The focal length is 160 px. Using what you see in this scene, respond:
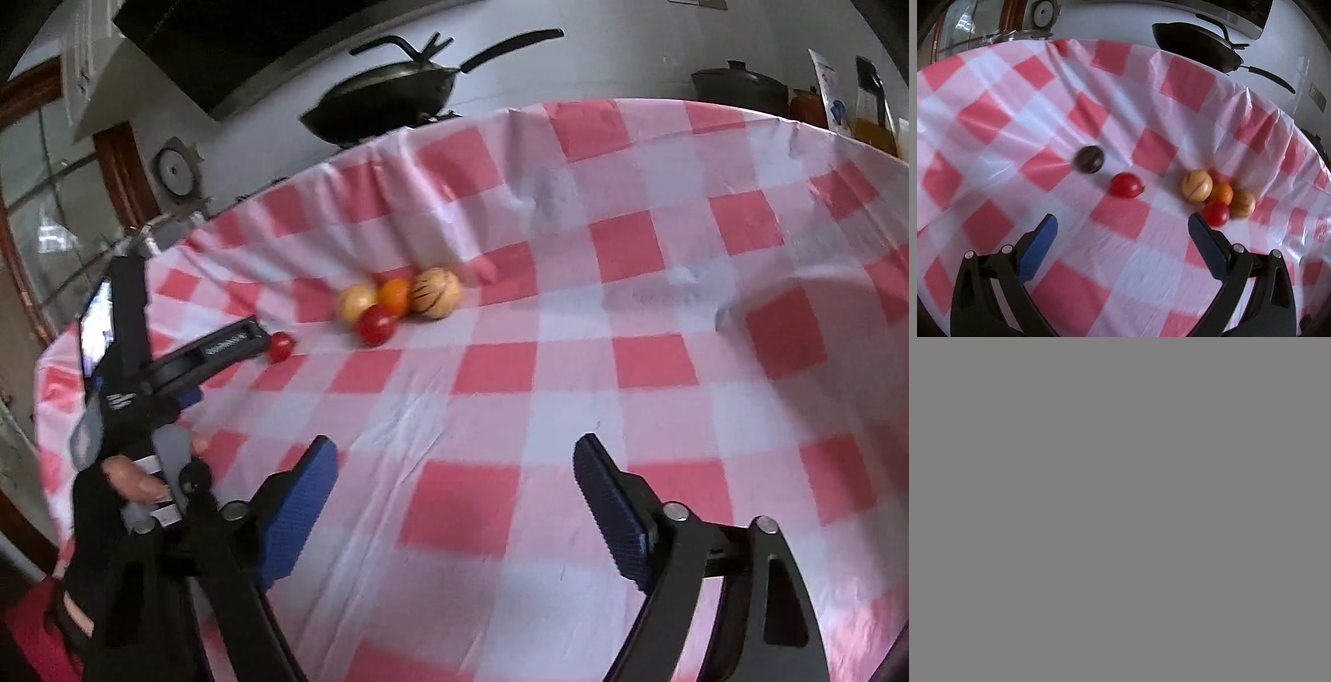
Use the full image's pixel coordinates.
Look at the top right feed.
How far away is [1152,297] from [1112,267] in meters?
0.048

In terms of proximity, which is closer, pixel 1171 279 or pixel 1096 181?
pixel 1171 279

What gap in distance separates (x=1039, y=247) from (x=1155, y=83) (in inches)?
8.21

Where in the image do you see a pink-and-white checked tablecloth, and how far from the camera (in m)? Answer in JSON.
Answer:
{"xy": [1124, 259], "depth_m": 0.136}

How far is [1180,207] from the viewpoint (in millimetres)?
201

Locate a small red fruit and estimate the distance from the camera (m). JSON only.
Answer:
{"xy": [1215, 213], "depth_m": 0.169}

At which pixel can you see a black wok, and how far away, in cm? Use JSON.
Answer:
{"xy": [1197, 42], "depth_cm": 28.4}

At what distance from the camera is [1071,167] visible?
0.701ft

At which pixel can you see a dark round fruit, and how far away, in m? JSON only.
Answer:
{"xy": [1089, 162], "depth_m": 0.199}

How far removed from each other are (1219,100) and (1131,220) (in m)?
0.179

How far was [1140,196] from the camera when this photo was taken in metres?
0.202

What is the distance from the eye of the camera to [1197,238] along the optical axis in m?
0.092

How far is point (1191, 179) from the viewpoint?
0.640 feet

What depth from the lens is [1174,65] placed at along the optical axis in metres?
0.159

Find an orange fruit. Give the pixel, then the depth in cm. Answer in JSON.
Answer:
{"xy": [1221, 193], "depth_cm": 19.1}

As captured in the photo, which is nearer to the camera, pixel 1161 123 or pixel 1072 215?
pixel 1072 215

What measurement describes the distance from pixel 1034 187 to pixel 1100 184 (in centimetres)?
8.5

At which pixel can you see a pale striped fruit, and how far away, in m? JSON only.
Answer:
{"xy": [1197, 185], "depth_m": 0.188}

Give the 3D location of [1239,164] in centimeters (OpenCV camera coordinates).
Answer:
(16.7, -0.8, 18.5)

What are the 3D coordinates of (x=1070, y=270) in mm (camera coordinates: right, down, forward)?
(-47, 89, 116)

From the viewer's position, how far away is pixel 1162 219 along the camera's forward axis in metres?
0.181

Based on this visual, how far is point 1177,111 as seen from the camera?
7.44 inches
